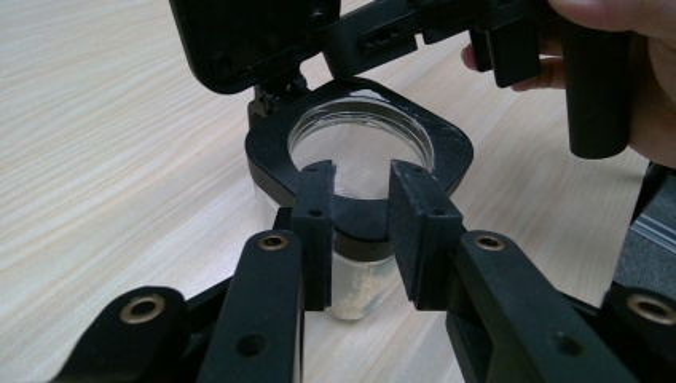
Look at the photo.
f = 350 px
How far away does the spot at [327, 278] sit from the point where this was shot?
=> 3.3 in.
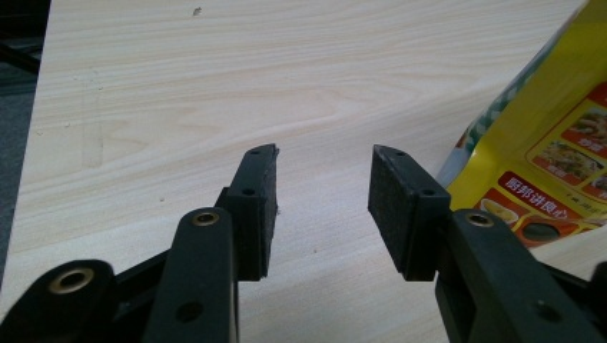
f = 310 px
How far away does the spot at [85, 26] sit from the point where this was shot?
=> 9.3 in.
